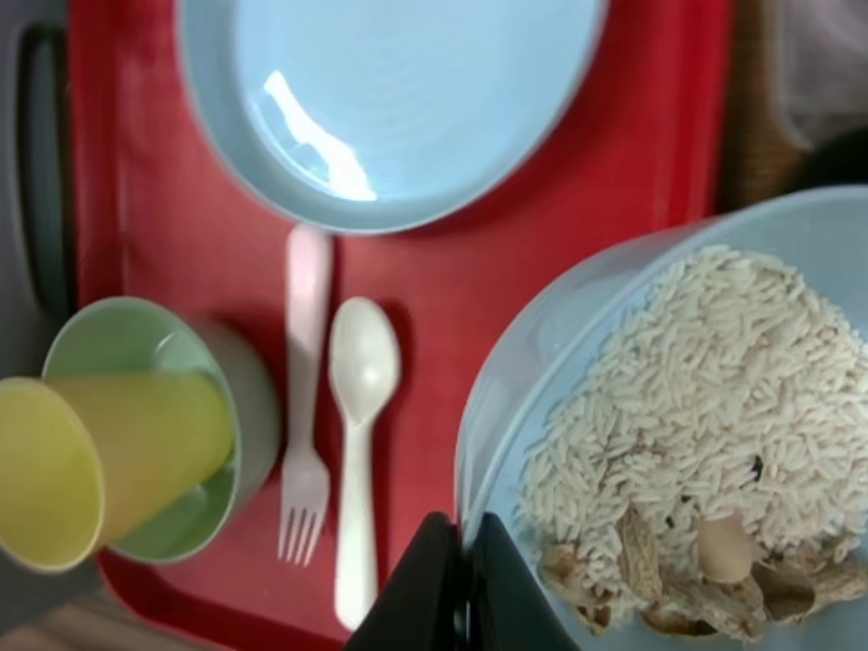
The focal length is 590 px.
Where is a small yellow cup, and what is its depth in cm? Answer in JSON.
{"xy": [91, 445], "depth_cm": 20.9}
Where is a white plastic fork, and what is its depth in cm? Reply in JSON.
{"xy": [308, 245], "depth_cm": 26.3}
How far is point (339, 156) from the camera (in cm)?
25.7
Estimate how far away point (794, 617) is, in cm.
13.0
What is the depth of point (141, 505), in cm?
23.3
